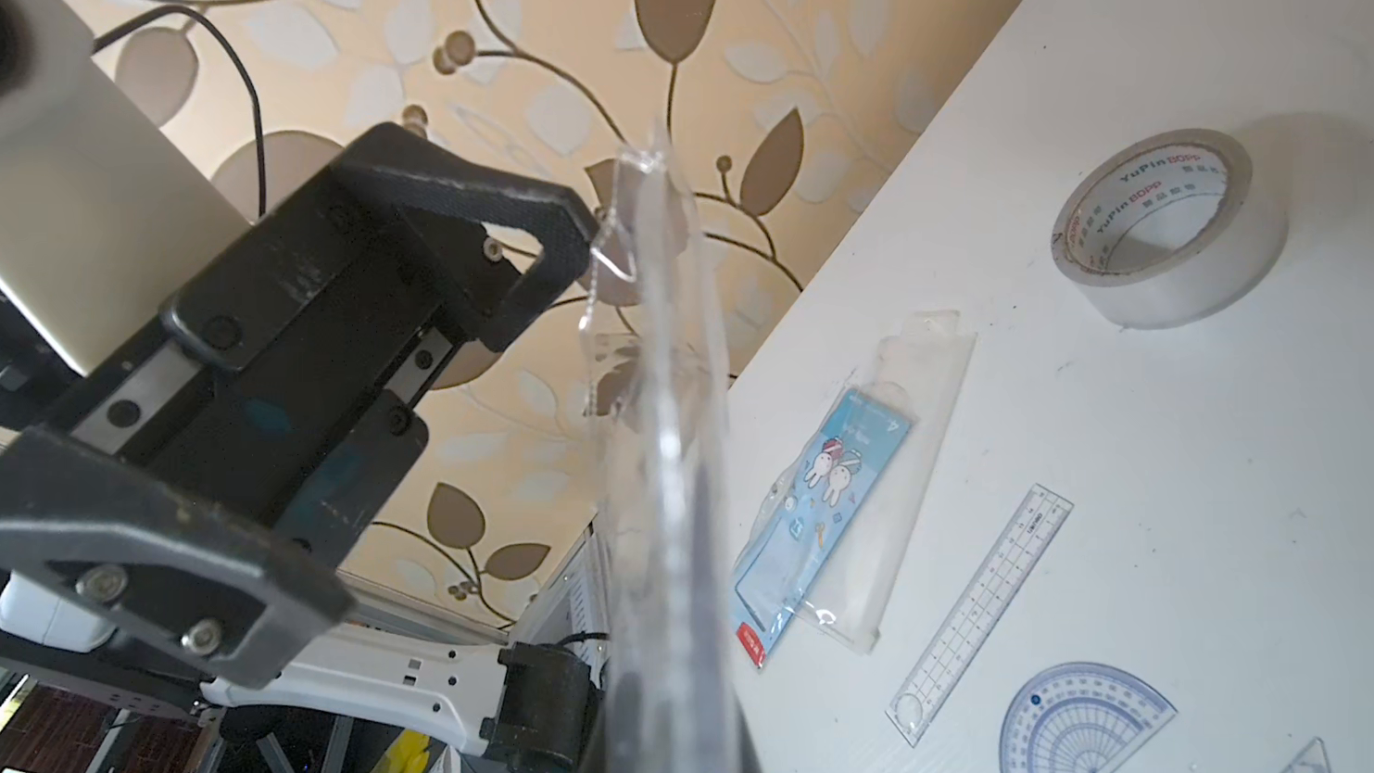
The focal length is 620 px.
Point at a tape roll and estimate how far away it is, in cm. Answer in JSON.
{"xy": [1156, 229], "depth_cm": 38.3}
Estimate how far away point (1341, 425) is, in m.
0.273
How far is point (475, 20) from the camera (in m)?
0.583
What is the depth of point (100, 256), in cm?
15.3
